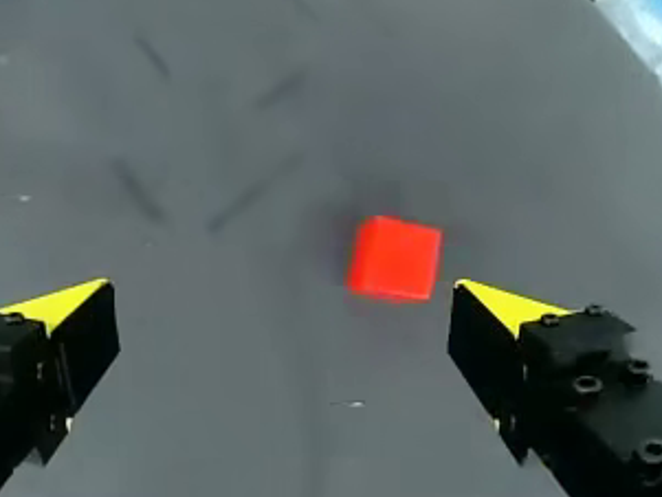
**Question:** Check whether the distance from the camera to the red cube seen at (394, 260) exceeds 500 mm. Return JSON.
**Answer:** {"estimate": false}

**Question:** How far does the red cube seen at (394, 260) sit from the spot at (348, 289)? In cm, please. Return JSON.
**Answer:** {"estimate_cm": 3.4}

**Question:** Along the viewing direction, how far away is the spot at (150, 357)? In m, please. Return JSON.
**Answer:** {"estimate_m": 0.194}

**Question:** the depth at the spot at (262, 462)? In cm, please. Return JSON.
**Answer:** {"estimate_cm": 19.8}

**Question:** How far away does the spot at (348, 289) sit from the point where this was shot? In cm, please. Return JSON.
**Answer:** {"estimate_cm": 21.7}

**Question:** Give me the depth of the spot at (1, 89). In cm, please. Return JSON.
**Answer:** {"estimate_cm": 18.9}

